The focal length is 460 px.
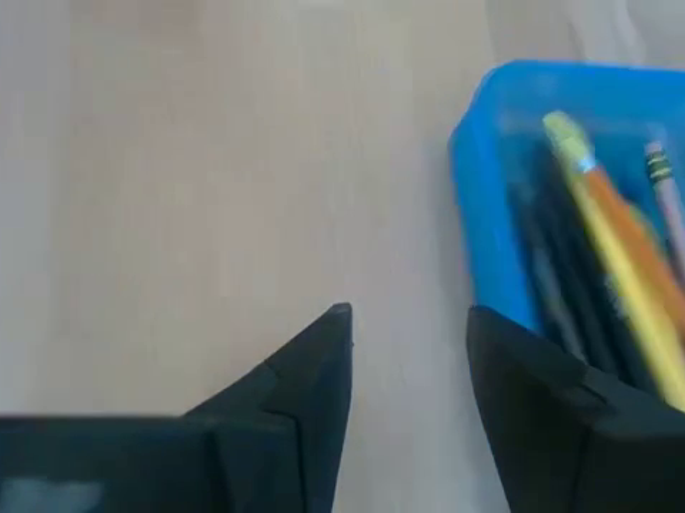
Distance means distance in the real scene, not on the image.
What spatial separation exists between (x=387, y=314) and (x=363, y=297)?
0.011 meters

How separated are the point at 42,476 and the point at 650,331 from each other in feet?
0.701

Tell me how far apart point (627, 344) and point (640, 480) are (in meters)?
0.167

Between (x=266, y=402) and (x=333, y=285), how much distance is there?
0.375ft

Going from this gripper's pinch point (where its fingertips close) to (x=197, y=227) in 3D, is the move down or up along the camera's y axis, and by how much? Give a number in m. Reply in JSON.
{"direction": "up", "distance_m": 0.029}

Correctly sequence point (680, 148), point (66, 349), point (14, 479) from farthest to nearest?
point (680, 148)
point (66, 349)
point (14, 479)

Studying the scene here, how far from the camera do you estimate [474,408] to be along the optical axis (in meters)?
0.175

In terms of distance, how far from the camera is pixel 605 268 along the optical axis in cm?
19.6

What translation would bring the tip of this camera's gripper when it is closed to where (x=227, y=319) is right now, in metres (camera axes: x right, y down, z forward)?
(-0.056, 0.004, 0.057)

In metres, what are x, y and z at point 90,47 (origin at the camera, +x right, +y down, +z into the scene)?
(-0.097, -0.080, 0.182)

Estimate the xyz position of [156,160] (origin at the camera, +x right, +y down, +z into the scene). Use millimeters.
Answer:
(-69, -36, 175)

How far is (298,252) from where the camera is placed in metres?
0.177

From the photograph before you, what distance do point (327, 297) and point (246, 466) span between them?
0.133 meters

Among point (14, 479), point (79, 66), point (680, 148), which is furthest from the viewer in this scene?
point (680, 148)

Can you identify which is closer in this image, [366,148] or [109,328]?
[109,328]

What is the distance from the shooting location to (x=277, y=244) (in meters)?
0.176

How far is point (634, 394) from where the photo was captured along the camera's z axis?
0.207 ft

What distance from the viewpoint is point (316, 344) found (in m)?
0.083

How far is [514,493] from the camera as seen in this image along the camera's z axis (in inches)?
3.10

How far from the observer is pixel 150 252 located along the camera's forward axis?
0.166m

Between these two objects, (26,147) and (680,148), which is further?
(680,148)

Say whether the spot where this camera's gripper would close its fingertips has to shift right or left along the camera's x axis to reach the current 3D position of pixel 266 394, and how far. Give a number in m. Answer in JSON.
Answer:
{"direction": "left", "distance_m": 0.026}

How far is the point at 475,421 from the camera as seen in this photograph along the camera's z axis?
0.570ft

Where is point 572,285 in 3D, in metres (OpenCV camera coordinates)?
(0.098, 0.012, 0.191)

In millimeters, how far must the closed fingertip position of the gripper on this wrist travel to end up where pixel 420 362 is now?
71

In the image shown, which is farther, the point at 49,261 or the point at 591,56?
the point at 591,56
